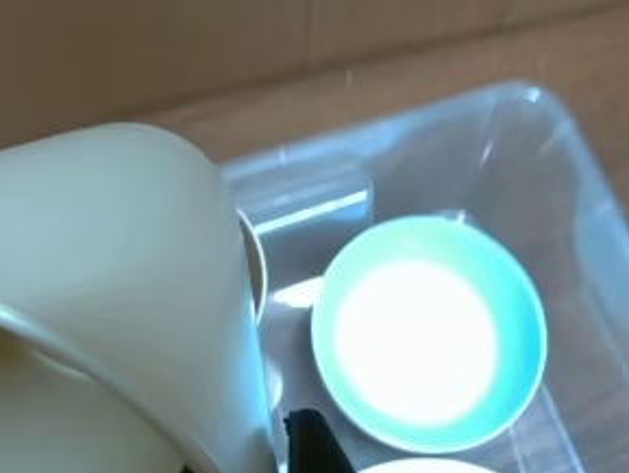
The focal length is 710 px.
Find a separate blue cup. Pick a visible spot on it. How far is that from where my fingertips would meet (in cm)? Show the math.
Where the fingertips would meet: pixel (270, 436), depth ≈ 9.5 cm
Separate blue cup: pixel (427, 312), depth ≈ 40.8 cm
Ahead = object depth - fingertip depth = 40.8 - 9.5 = 31.3 cm
Right of the fingertips ≈ 8.8 cm
Down from the fingertips ≈ 4.0 cm
Distance = √(ahead² + right² + down²) = √(31.3² + 8.8² + 4.0²) = 32.8 cm
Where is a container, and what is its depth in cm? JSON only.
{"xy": [625, 447], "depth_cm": 40.7}
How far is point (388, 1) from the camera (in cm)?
44.7
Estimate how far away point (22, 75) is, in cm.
42.3
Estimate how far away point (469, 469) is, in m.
0.37
